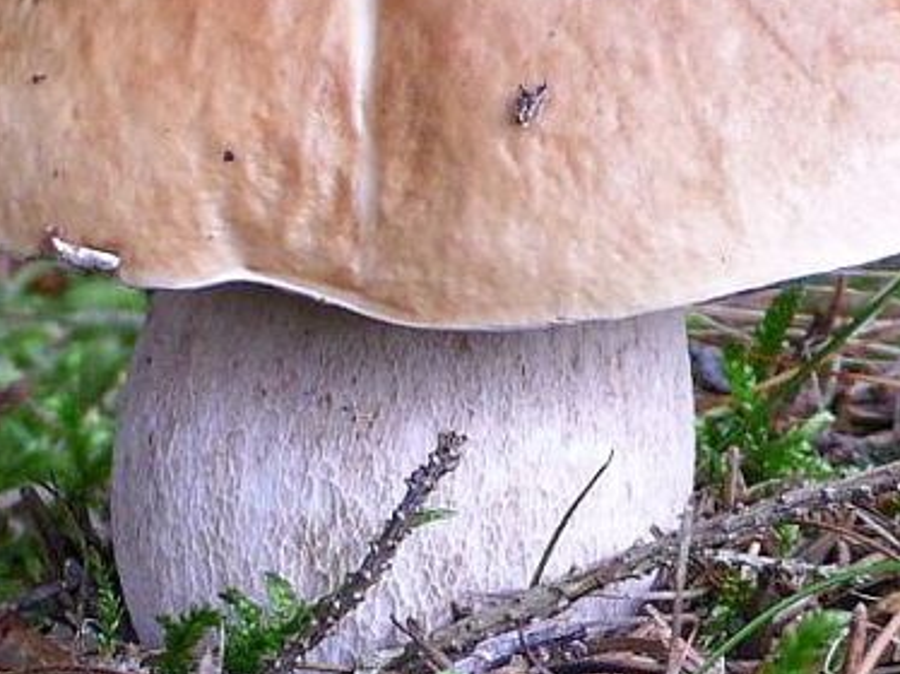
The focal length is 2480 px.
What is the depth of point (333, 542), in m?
0.29
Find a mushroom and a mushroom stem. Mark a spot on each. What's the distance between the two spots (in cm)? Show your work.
Mushroom: pixel (441, 143), depth ≈ 25.8 cm
Mushroom stem: pixel (350, 441), depth ≈ 28.7 cm
Gap across the image ≈ 3.7 cm
Depth gap = 28.7 - 25.8 = 2.9 cm
Distance = √(gap across the image² + depth gap²) = √(3.7² + 2.9²) = 4.7 cm
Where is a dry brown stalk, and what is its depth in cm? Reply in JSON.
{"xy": [662, 554], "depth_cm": 29.2}
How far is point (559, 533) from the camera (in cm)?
28.8
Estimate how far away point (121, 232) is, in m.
0.26
